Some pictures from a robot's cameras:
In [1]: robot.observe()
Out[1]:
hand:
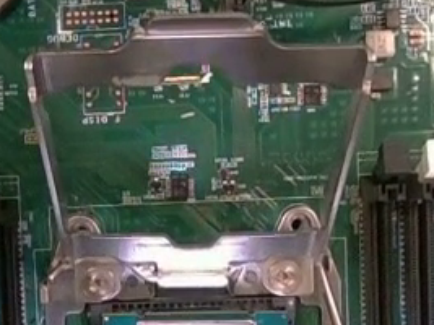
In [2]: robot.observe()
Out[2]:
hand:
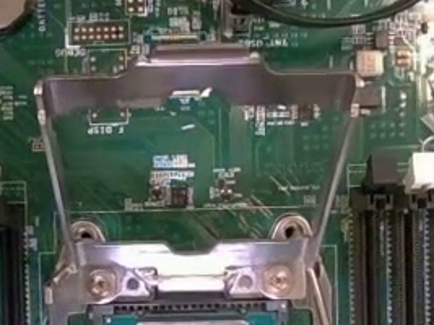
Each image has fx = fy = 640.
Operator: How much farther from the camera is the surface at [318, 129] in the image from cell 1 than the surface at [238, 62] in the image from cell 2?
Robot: 2.0 inches.
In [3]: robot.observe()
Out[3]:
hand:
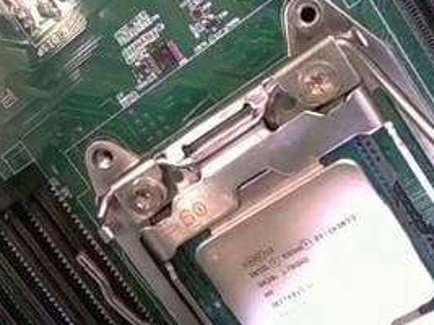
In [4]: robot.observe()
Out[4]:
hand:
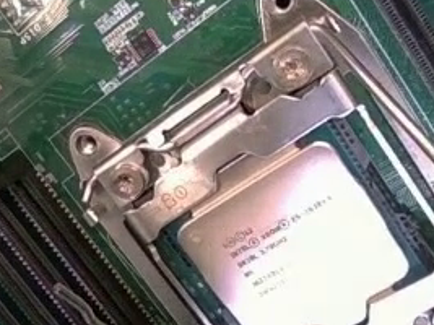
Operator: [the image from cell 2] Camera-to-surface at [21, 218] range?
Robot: 6.7 inches.
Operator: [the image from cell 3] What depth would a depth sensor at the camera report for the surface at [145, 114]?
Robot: 6.0 inches.
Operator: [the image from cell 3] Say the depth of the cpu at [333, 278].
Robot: 5.8 inches.
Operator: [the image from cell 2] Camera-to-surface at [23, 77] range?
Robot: 6.9 inches.
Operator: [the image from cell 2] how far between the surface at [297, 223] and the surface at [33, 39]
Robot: 3.5 inches.
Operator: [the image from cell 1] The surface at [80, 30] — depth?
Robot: 6.6 inches.
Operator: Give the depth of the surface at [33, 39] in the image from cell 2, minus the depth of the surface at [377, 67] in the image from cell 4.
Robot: 1.2 inches.
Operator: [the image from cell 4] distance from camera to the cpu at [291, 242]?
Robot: 6.0 inches.
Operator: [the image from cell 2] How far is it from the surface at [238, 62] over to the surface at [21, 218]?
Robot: 3.2 inches.
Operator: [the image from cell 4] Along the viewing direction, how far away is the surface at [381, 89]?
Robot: 5.1 inches.
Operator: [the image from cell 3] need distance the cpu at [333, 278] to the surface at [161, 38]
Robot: 2.6 inches.
